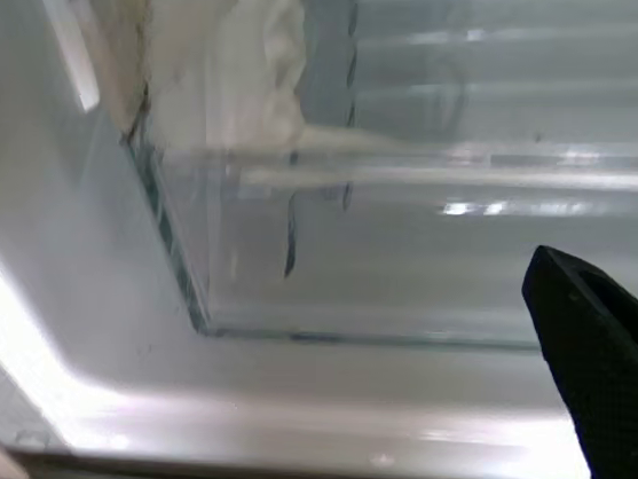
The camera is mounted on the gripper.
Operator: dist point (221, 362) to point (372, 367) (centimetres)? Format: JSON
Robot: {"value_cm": 4}
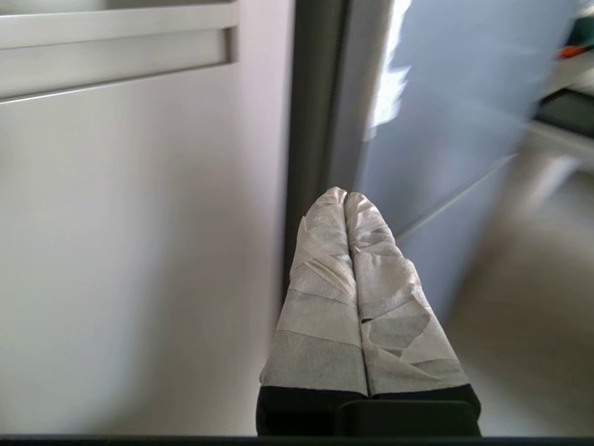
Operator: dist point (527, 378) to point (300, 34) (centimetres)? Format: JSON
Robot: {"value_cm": 138}
